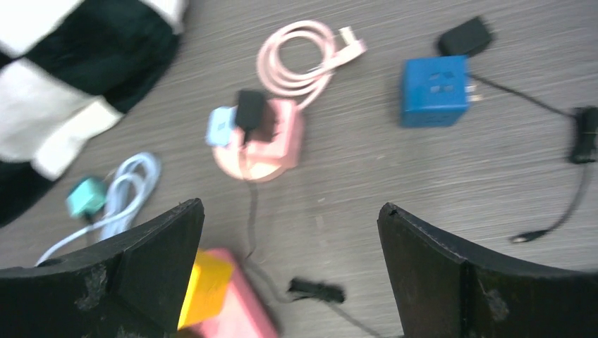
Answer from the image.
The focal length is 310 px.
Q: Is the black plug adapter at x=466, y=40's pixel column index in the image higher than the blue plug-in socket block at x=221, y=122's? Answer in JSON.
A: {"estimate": "yes"}
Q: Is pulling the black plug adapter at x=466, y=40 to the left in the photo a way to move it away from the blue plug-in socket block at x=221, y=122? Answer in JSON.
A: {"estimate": "no"}
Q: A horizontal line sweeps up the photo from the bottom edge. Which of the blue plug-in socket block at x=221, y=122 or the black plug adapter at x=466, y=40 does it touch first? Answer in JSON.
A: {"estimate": "the blue plug-in socket block"}
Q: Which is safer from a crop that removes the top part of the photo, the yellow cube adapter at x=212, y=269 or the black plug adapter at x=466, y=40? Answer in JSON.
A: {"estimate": "the yellow cube adapter"}
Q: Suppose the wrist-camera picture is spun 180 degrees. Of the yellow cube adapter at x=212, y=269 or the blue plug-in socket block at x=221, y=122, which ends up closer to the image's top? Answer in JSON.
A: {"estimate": "the yellow cube adapter"}
